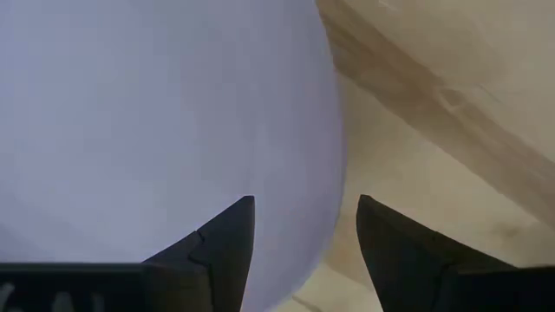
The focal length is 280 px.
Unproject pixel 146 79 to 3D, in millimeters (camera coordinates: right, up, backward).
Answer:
(-58, 35, -124)

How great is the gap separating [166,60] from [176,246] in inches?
3.29

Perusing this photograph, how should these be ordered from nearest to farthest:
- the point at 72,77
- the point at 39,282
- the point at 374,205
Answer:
1. the point at 39,282
2. the point at 374,205
3. the point at 72,77

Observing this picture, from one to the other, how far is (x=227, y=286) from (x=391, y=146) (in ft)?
0.28

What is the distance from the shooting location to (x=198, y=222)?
0.529ft

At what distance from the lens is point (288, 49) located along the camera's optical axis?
106 mm

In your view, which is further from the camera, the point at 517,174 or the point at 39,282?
the point at 517,174

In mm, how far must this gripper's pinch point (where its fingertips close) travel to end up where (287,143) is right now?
30

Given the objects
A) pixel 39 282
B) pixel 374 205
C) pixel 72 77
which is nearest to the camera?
pixel 39 282

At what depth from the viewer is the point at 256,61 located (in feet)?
0.36

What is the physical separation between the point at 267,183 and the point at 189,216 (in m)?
0.06

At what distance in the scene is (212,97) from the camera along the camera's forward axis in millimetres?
122

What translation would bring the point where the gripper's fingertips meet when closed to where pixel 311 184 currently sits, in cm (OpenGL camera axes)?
(0.5, 0.6, -2.4)

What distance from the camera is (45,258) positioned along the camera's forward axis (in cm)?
19.5

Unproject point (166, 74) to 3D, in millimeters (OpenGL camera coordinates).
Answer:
(-48, 36, -121)

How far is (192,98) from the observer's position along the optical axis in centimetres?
12.4

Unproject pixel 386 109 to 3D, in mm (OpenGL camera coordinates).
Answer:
(42, 19, -110)

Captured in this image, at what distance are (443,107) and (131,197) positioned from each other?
164 mm

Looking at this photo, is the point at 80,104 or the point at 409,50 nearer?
the point at 409,50

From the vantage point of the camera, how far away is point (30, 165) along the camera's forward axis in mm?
166

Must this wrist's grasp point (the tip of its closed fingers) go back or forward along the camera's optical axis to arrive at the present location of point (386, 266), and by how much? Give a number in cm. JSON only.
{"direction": "back", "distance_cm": 2.8}

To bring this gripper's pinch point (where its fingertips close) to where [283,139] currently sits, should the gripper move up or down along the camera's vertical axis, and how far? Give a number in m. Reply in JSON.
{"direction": "up", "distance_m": 0.027}

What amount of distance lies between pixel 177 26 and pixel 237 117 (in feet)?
0.14

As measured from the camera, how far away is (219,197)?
14.9 cm

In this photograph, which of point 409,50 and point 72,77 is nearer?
point 409,50

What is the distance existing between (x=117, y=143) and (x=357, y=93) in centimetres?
12.1

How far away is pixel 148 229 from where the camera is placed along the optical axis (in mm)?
174
